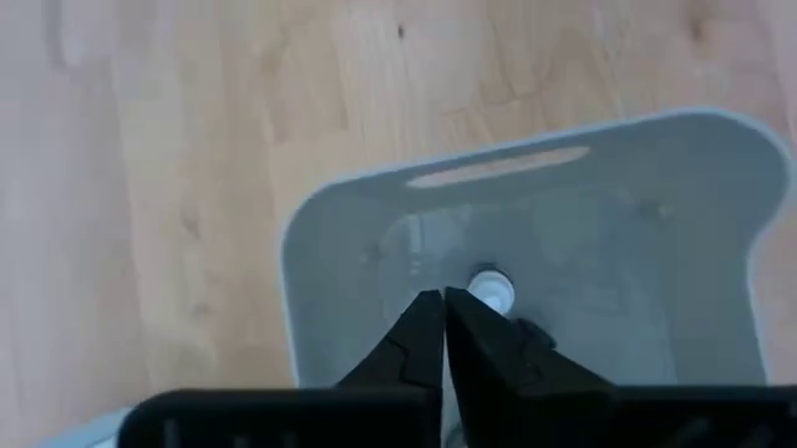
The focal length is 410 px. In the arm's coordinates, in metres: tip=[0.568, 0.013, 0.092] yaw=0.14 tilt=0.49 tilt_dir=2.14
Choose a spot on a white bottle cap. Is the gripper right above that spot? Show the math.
White bottle cap: at (490, 290)
Where the gripper would land: (460, 286)
Gap right in the image ≈ 0.013 m
Gap up in the image ≈ -0.001 m
Image right, in the arm's axes = (cos(yaw), sin(yaw)) = (cos(0.14), sin(0.14)) = (0.990, 0.140)
Image up, in the arm's axes = (-sin(yaw), cos(yaw)) = (-0.140, 0.990)
Move = gap right · image right + gap up · image up = 0.013 · (0.990, 0.140) + (-0.001) · (-0.140, 0.990) = (0.013, 0.001) m
Target = tip + move = (0.568, 0.013) + (0.013, 0.001) = (0.581, 0.014) m
Length of the move = √(0.013² + 0.001²) = 0.013 m
Lined up (within 0.02 m)? 0.013 < 0.02, so yes
